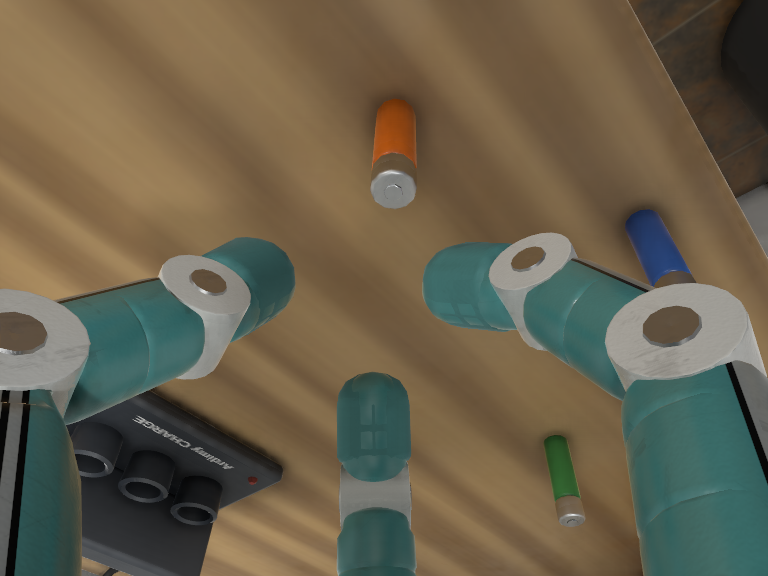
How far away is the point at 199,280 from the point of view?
0.101 metres

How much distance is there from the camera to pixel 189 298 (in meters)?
0.096

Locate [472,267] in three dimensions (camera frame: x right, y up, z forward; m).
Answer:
(0.017, 0.004, 0.115)

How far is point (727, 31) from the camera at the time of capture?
1.015 meters

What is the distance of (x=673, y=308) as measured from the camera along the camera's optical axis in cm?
7.9

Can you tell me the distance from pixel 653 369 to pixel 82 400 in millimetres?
75

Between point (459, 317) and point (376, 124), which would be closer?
point (459, 317)

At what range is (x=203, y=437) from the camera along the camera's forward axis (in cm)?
33.2

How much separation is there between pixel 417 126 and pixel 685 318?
15.1cm

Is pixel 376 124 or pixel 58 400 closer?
pixel 58 400

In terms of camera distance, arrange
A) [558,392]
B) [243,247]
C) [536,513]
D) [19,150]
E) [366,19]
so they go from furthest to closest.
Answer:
[536,513] → [558,392] → [19,150] → [366,19] → [243,247]

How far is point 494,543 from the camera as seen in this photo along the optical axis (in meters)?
0.435

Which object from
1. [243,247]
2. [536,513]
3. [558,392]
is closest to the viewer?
[243,247]

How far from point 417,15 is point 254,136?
7.3cm

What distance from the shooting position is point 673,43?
103.7 cm

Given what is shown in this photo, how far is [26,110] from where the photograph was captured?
0.211 metres

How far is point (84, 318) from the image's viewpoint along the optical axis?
0.263 feet

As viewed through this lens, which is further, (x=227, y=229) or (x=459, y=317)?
(x=227, y=229)

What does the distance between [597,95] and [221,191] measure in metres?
0.145

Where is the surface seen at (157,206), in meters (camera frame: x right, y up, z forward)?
(-0.093, 0.033, 0.238)

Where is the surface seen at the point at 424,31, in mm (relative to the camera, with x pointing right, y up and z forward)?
(13, 83, 188)

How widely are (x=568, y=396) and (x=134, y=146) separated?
0.243 m

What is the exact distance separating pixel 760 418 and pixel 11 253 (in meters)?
0.284
